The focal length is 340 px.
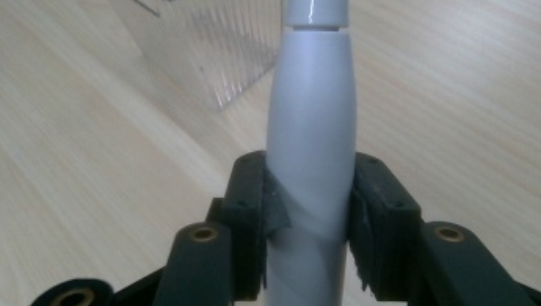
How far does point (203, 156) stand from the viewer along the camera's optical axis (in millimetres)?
248

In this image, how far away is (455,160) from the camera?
0.754ft

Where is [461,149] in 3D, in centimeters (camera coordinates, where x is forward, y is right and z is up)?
(23.3, 13.2, 0.2)

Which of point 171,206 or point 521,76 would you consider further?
point 521,76

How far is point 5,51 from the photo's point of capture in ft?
1.035

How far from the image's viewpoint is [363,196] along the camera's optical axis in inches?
3.36

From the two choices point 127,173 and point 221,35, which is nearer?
point 221,35

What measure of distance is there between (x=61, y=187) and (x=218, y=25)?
0.162 m

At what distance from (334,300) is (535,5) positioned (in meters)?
0.326

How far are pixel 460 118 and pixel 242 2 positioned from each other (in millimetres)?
171

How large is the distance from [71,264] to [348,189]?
0.686 feet

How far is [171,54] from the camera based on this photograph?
23.1cm

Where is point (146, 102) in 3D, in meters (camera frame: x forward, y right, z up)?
(0.273, -0.099, 0.040)

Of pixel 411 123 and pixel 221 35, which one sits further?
pixel 411 123

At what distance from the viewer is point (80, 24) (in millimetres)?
323

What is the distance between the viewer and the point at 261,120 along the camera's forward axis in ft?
0.843

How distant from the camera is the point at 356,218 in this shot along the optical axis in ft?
0.284
